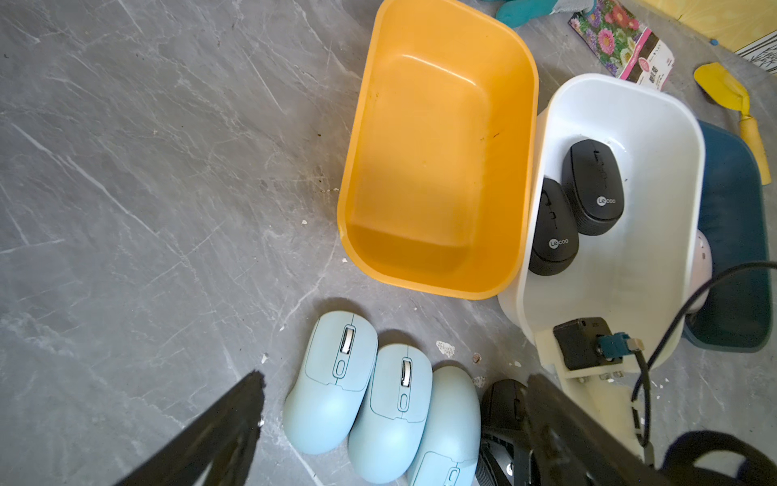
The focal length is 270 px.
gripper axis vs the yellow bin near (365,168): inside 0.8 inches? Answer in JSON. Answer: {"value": false}
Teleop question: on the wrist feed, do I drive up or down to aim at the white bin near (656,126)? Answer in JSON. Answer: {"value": "up"}
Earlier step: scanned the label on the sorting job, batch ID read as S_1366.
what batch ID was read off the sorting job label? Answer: The batch ID was S_1366.
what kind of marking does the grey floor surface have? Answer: White marble-like veins
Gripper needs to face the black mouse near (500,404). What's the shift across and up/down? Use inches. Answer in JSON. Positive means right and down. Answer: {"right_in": 4.1, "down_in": 6.5}
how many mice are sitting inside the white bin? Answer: There are two mice in the white bin.
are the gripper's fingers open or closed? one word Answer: Open
